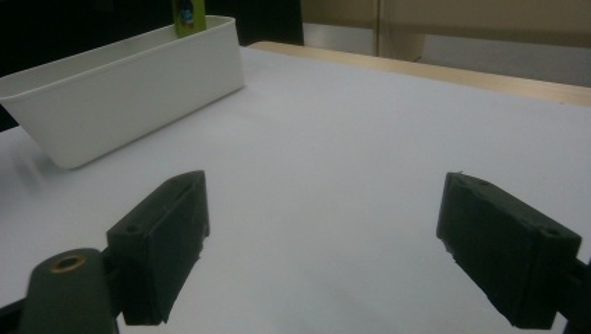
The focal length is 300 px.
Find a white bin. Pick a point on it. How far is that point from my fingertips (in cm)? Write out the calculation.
Where the fingertips would meet: pixel (319, 184), depth ≈ 11.2 cm
White bin: pixel (126, 91), depth ≈ 34.4 cm
Forward = object depth - fingertip depth = 34.4 - 11.2 = 23.2 cm
Right of the fingertips ≈ -20.2 cm
Down from the fingertips ≈ -9.3 cm
Total distance = √(forward² + right² + down²) = √(23.2² + (-20.2)² + (-9.3)²) = 32.1 cm
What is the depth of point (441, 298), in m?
0.177
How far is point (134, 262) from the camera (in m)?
0.064
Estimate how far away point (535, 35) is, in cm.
132.5
